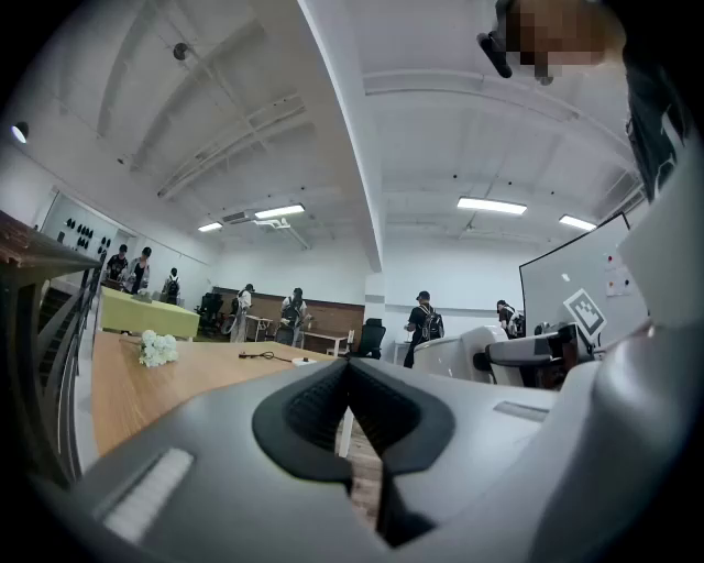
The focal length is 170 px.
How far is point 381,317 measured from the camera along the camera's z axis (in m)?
3.603

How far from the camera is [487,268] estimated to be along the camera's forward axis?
3.412m

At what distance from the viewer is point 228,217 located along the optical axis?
3.464 meters

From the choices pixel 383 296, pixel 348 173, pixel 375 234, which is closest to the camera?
pixel 348 173

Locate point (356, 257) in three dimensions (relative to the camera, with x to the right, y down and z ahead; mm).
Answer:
(200, -564, 4346)

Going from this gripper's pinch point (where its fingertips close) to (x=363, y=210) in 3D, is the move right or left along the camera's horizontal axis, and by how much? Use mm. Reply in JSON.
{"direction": "right", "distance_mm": 151}

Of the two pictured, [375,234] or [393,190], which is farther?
[393,190]

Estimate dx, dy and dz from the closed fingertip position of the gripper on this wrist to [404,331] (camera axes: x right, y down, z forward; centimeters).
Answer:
(123.4, 113.6, 345.4)

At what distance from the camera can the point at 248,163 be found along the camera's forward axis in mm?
2642

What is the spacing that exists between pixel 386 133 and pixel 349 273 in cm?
311.6

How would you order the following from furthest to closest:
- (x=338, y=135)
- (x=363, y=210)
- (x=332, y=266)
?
(x=332, y=266) → (x=363, y=210) → (x=338, y=135)

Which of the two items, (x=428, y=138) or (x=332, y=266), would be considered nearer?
(x=428, y=138)

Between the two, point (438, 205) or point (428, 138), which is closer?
point (428, 138)

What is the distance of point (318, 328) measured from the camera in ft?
13.330

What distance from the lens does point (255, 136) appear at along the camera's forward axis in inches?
80.01

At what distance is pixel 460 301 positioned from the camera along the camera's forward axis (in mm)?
3421

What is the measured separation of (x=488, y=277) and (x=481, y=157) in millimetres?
2729

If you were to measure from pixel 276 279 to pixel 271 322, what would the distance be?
127.5 cm

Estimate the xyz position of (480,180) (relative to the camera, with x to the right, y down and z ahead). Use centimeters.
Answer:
(242.8, -183.0, 234.5)

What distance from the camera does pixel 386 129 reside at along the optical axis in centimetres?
191.9

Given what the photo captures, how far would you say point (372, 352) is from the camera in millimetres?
3128

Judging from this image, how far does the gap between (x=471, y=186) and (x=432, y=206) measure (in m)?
0.871

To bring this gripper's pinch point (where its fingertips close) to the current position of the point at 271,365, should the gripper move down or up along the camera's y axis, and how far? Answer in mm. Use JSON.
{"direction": "down", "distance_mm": 404}

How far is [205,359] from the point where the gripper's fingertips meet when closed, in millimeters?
886

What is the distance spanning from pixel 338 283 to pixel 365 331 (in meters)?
1.512

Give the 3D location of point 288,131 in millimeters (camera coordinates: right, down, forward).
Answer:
(-973, -2384, 2060)

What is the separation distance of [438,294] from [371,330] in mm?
1797
